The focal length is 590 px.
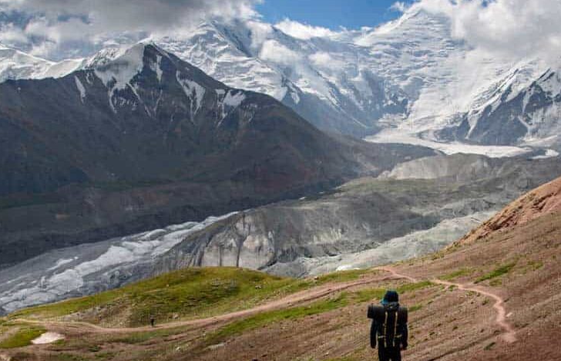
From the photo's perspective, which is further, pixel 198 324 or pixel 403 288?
pixel 198 324

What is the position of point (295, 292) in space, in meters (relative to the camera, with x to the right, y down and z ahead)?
(1.65, 11.97, 63.51)

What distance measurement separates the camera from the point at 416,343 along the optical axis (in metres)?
28.2

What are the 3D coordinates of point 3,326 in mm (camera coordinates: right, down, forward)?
(-30631, 16236, 68645)

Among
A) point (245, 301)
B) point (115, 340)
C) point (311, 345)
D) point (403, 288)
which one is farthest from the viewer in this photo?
point (245, 301)

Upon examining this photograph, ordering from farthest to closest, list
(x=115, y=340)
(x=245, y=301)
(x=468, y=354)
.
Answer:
(x=245, y=301)
(x=115, y=340)
(x=468, y=354)

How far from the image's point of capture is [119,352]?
2065 inches

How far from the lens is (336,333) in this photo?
36.6m

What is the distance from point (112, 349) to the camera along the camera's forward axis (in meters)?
55.0

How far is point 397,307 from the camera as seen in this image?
58.6 ft

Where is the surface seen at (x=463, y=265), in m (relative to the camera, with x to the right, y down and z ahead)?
(15.57, 7.26, 49.55)

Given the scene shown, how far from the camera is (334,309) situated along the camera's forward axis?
44.7m

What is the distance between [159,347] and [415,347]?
30.4 metres

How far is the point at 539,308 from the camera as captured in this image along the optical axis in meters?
26.5

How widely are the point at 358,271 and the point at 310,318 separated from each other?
2997cm

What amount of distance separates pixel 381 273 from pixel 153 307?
2935 cm

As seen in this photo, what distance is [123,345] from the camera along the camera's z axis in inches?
2194

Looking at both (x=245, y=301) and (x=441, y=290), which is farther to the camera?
(x=245, y=301)

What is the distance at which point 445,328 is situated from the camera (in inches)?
1158

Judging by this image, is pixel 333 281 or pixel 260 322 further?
pixel 333 281

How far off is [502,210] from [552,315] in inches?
2229

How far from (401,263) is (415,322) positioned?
129 ft

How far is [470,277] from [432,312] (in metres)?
10.6
